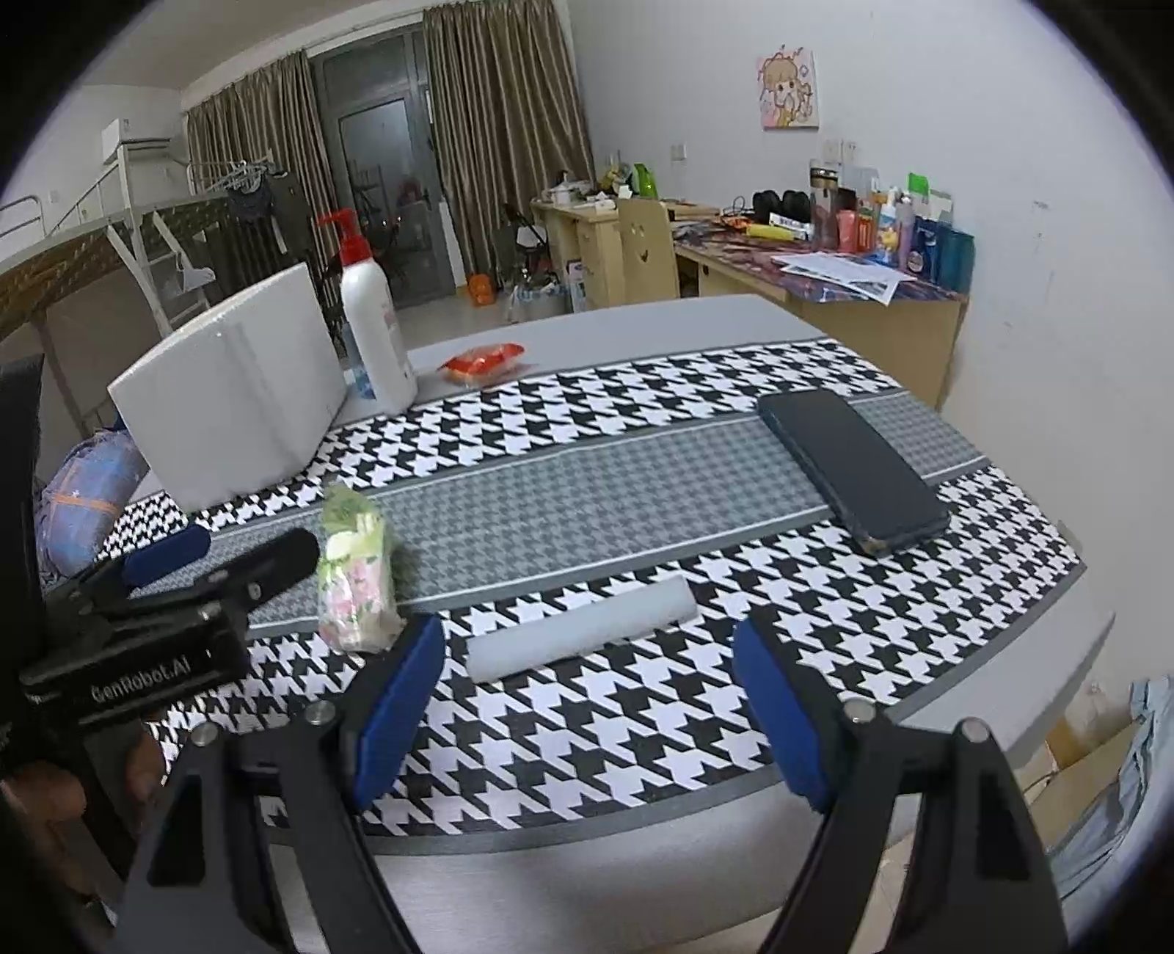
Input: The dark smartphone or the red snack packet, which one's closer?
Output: In the depth comparison of the red snack packet and the dark smartphone, the closer one is the dark smartphone.
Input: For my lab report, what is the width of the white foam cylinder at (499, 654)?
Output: A grasp on the white foam cylinder at (499, 654) requires a jaw opening of about 0.022 meters.
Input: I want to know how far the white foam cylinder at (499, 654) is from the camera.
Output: The camera's distance to the white foam cylinder at (499, 654) comes out to 0.191 meters.
